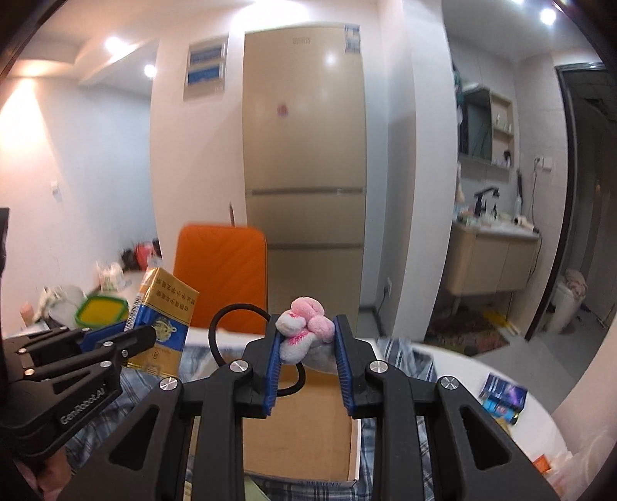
<question>How much distance separates the camera from the table at pixel (455,370)?
A: 13.5 inches
B: 94.4 inches
C: 25.8 inches
D: 49.4 inches</question>
<answer>A</answer>
<question>Estimate the distance that separates the table at pixel (455,370) and the spot at (187,345).
A: 20.6 inches
B: 13.3 inches</question>
<answer>A</answer>
<question>depth from camera for the spot at (299,261)
A: 41.6 inches
B: 20.5 inches</question>
<answer>A</answer>
